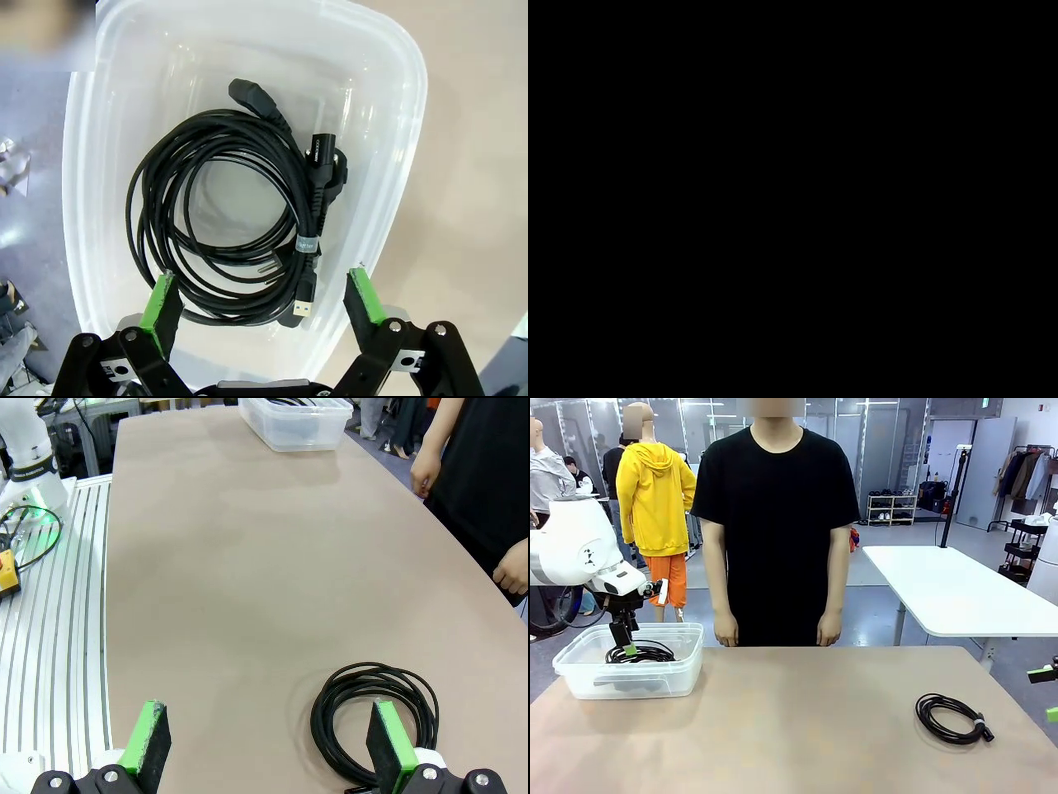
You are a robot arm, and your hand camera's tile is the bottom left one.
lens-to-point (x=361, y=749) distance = 13.1 in
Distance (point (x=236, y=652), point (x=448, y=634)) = 11.3 in
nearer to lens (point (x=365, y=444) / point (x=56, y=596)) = Point (x=56, y=596)
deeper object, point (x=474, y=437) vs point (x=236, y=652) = Point (x=474, y=437)
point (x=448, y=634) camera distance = 17.6 in
